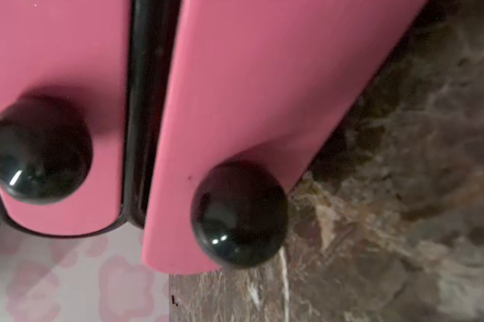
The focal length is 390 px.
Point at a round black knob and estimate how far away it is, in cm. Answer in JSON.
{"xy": [238, 215], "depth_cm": 11.2}
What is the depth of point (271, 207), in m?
0.113
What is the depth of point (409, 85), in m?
0.099
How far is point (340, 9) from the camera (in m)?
0.081
